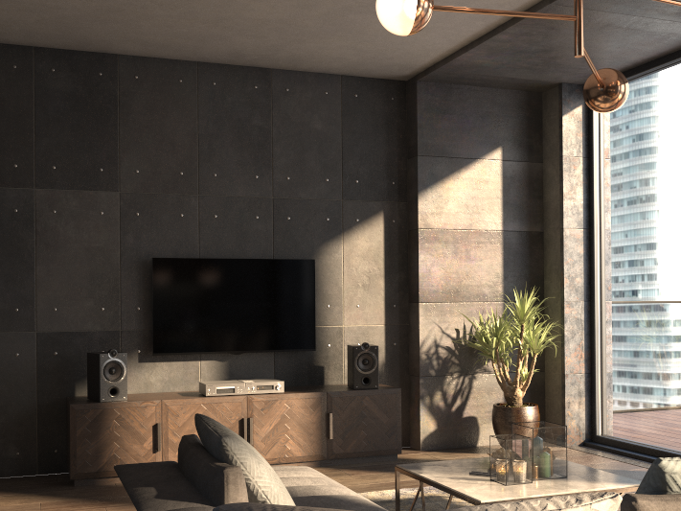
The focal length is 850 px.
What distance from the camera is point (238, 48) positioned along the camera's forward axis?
6225 mm

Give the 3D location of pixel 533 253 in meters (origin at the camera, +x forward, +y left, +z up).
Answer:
(7.26, -1.65, 0.01)

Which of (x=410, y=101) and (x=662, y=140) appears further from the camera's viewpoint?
(x=410, y=101)

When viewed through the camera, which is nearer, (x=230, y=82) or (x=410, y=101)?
(x=230, y=82)

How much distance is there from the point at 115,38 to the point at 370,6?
1853 mm

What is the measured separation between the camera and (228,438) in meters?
2.76

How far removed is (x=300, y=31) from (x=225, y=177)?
1320mm

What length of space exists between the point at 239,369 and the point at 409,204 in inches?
77.0

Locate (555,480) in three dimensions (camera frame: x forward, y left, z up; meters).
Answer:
(4.11, -1.06, -1.11)

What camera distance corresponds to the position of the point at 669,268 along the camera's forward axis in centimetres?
624

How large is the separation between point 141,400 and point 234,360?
930mm

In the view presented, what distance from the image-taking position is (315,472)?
423 centimetres

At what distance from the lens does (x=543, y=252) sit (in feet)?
24.0

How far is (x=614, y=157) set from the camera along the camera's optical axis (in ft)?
22.5

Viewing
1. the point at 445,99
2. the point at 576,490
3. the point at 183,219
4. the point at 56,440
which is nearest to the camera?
the point at 576,490

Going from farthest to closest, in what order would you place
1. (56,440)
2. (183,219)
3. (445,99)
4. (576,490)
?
(445,99), (183,219), (56,440), (576,490)

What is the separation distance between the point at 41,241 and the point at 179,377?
1400 mm

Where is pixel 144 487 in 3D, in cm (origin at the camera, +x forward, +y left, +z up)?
(286, 67, -79)

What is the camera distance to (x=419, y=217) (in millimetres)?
6904

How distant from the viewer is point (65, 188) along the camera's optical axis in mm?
6148

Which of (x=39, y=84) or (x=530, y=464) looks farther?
(x=39, y=84)

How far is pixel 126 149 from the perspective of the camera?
6.31m

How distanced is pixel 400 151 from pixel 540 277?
5.32 feet
